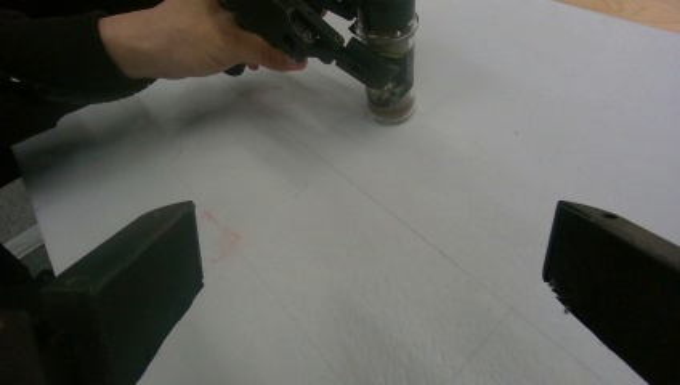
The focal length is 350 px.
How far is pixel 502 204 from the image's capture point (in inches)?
8.97

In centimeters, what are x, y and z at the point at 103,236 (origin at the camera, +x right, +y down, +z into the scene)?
(-17.7, 3.3, 26.0)

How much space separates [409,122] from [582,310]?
21.9 cm

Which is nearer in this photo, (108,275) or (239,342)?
(108,275)

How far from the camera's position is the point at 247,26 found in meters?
0.22

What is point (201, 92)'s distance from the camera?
350mm

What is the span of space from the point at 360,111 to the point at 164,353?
0.23 metres

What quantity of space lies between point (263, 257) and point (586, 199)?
212 millimetres

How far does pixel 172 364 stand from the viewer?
199mm

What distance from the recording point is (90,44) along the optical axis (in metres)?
0.24

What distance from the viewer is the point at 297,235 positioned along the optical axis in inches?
9.33

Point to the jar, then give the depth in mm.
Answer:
[395,97], 262 mm

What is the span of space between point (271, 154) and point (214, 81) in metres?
0.13

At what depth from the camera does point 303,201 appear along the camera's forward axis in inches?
9.95

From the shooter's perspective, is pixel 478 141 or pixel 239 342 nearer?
pixel 239 342

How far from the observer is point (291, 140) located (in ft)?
0.96

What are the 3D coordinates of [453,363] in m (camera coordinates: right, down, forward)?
(0.059, 0.088, 0.179)

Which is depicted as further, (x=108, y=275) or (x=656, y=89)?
(x=656, y=89)
